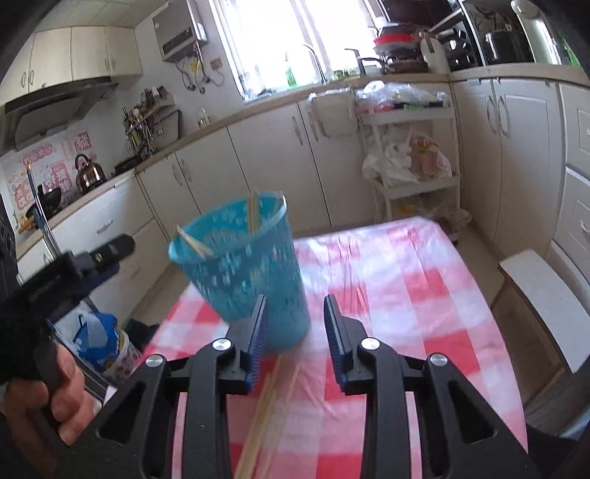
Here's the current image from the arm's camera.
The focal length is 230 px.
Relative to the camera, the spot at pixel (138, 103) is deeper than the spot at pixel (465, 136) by 59.9 cm.
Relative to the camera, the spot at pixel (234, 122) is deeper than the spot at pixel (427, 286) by 69.9 cm.
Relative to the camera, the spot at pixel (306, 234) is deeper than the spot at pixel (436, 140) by 48.4 cm.
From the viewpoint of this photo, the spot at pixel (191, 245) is 22.9 cm away.
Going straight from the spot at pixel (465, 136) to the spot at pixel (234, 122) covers 109.9 cm.
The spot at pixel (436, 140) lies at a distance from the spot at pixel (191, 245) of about 103.3 cm.
